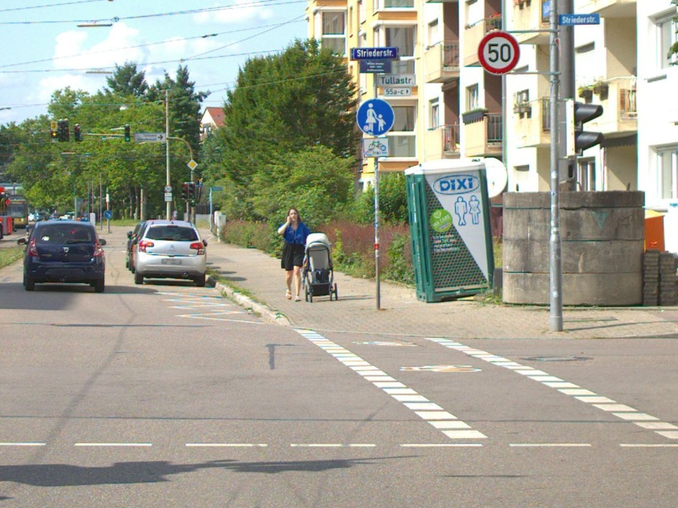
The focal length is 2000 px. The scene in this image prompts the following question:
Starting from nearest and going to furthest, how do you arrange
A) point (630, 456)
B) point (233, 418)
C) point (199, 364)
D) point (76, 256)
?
1. point (630, 456)
2. point (233, 418)
3. point (199, 364)
4. point (76, 256)

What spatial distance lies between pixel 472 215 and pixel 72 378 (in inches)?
613

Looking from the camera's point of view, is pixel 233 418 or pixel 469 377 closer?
pixel 233 418

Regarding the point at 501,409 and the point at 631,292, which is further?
the point at 631,292

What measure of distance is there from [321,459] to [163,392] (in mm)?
4986

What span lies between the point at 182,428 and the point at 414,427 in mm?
1663

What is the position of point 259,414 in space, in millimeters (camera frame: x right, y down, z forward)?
(-597, 1207, 15085)

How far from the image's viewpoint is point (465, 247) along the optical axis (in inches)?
1302

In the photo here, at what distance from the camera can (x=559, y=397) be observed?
16.7 m

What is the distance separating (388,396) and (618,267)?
14.0 meters

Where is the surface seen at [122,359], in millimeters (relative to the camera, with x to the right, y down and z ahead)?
(-2277, 1104, 21013)

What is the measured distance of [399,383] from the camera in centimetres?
1800

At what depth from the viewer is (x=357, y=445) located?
1315 centimetres

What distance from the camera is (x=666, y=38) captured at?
43.0m

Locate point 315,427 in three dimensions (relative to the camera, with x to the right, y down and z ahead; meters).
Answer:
(-0.17, 1.23, 14.26)

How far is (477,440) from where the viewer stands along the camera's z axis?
13432mm

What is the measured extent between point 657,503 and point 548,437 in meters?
3.39

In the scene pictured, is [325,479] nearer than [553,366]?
Yes

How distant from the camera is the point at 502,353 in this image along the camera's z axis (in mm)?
22741

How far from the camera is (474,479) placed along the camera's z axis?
1122 centimetres

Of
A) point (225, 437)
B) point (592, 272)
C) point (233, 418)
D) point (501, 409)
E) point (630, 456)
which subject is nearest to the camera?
point (630, 456)

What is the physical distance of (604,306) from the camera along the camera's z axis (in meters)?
30.2

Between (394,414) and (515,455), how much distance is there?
9.38ft
